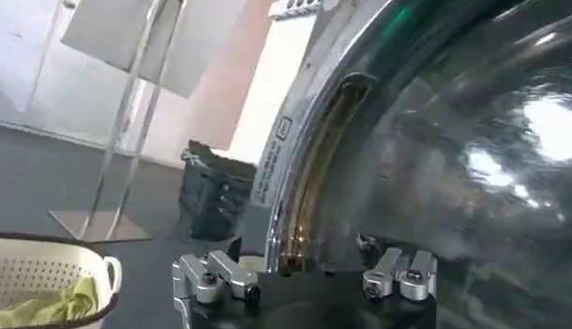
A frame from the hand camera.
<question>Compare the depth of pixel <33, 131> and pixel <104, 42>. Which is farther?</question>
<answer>pixel <33, 131></answer>
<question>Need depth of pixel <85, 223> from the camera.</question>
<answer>about 125 centimetres</answer>
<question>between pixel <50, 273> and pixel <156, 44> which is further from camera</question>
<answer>pixel <156, 44></answer>
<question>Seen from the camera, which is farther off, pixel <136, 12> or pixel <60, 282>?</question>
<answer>pixel <136, 12></answer>
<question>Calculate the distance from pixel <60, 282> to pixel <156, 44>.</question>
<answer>about 102 centimetres</answer>
